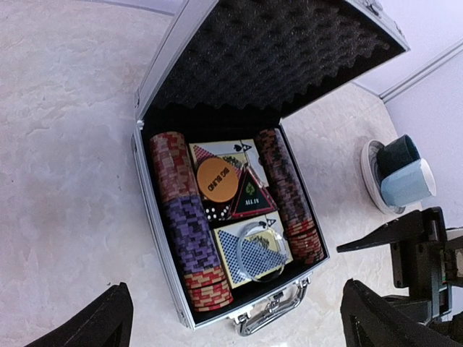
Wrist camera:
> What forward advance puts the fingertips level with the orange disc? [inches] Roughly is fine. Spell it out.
seven inches
